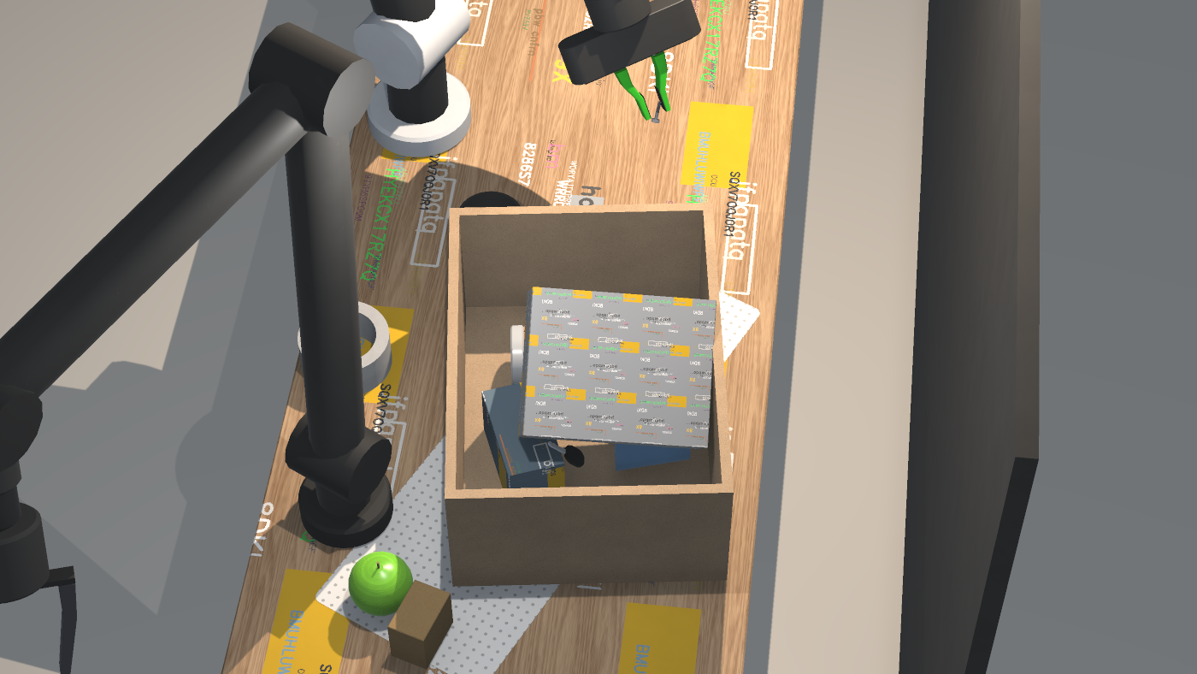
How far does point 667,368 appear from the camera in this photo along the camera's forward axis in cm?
261.0

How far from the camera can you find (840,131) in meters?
3.952

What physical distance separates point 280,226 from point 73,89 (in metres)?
0.477

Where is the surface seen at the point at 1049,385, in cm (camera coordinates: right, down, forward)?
(68.1, 7.3, 363.0)

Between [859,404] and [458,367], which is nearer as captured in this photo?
[458,367]

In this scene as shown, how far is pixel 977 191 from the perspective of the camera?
270.9 centimetres

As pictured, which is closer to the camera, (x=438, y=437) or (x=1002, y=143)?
(x=1002, y=143)

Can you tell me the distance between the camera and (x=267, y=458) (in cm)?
354.9

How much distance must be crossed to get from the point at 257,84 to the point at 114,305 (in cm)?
23.9

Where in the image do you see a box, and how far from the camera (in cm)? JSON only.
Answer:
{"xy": [420, 624], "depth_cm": 252.9}

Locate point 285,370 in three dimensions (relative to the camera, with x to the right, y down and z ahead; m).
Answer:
(-0.475, 0.051, 3.649)

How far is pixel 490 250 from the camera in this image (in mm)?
2784

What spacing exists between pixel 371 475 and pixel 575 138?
63.4cm

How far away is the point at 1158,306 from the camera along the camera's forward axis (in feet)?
12.216

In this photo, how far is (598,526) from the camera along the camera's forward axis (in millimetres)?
2542

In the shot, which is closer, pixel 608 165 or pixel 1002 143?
pixel 1002 143

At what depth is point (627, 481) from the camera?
2710 mm

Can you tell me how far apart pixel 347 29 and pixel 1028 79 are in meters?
1.985
